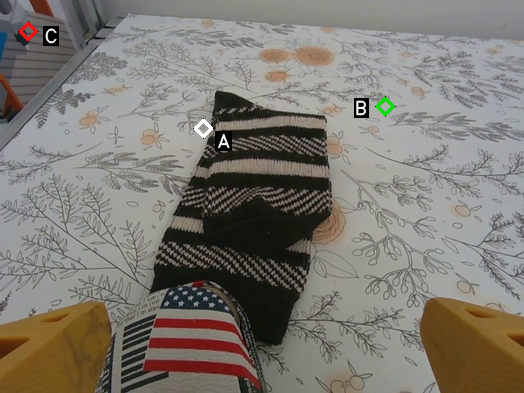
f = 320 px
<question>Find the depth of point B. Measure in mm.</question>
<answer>277</answer>
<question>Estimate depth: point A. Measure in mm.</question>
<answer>255</answer>
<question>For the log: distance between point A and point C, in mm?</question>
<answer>260</answer>
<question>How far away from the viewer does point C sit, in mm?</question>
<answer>348</answer>
